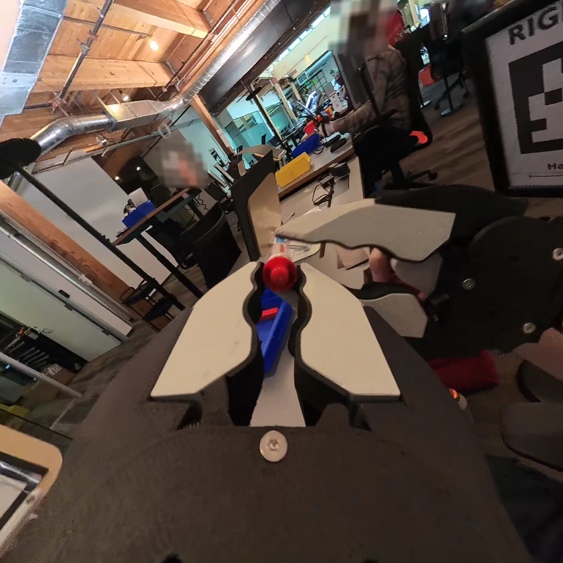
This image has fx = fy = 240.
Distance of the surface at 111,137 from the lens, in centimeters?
roughly 480 centimeters
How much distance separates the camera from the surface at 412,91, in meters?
roughly 1.59 meters
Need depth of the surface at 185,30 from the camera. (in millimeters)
roughly 3921 millimeters
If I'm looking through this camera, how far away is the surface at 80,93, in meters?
roughly 3.84 meters
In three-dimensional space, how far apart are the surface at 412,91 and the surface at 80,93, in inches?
roughly 199 inches
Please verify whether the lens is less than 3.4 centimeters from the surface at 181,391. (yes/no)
no
